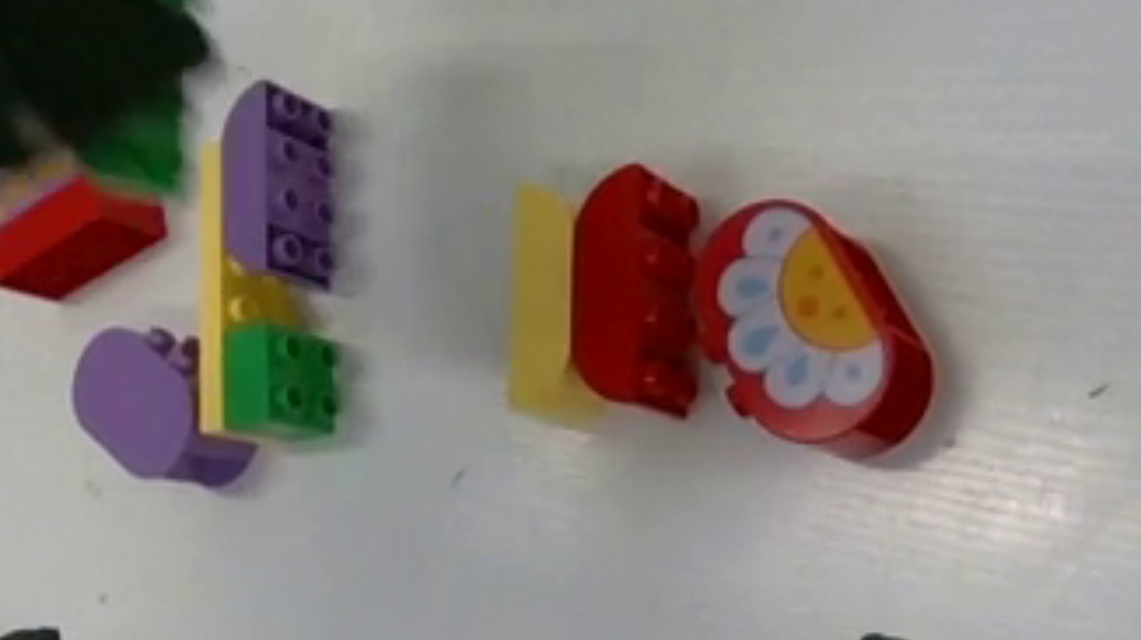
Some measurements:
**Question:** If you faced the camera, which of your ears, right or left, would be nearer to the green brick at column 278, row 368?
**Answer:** right

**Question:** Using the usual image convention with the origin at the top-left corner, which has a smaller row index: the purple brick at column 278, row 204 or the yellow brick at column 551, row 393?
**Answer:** the purple brick

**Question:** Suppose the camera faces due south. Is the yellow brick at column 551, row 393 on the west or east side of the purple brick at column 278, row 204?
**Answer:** west

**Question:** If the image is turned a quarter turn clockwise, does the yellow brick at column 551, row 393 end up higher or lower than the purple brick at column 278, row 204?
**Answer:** lower

